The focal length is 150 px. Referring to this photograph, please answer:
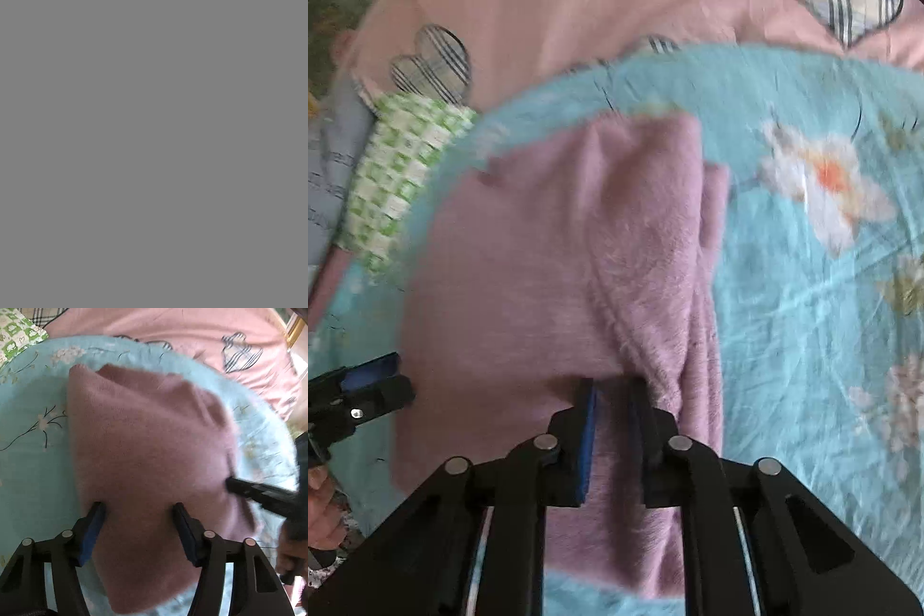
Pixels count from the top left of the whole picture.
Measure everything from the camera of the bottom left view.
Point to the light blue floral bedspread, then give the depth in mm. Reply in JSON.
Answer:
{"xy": [17, 450], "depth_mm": 116}

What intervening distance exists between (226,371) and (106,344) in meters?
0.36

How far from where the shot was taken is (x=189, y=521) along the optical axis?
0.09m

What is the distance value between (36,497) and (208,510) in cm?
17.5

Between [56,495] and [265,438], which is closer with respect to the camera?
[56,495]

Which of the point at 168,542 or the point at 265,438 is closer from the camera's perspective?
the point at 168,542

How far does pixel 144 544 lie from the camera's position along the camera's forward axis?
0.10 m

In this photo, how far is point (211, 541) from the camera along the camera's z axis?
6.4 centimetres

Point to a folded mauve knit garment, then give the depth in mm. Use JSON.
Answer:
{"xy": [147, 460], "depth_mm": 128}

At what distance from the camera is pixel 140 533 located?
0.10 metres

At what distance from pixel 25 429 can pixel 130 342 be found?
27.4 cm

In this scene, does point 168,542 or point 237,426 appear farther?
point 237,426

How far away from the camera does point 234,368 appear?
1.146ft

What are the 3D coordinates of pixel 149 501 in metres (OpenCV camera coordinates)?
(-0.003, 0.032, 0.116)

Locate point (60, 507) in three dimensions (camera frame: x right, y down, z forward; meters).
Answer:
(-0.089, 0.044, 0.115)

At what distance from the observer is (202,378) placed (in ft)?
0.92

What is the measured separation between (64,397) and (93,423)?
3.89 inches

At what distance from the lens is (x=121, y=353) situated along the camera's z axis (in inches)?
8.56

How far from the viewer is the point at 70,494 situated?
0.12 meters
